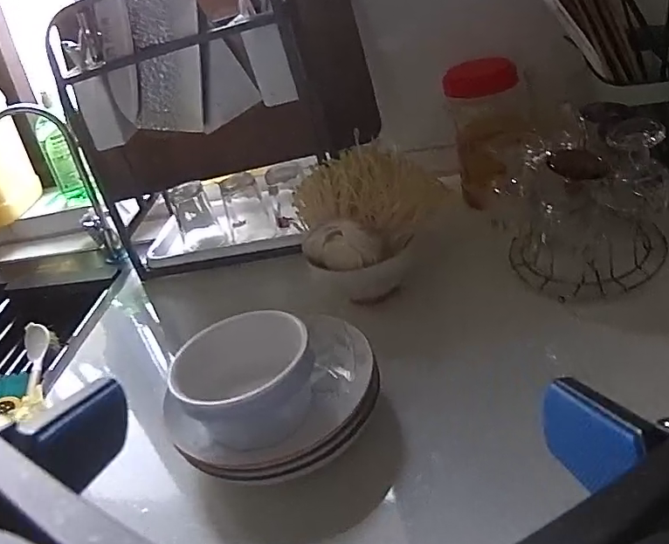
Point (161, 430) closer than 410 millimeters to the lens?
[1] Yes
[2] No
2
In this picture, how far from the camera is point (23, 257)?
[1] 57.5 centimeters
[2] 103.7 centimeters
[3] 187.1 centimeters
2
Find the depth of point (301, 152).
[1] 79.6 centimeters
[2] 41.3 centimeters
1
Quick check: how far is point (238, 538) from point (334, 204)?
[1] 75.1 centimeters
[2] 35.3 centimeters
2
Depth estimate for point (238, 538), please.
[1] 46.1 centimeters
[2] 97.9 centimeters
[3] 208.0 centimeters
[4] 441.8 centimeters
1
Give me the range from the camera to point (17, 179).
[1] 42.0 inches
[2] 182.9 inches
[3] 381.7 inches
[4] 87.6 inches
1
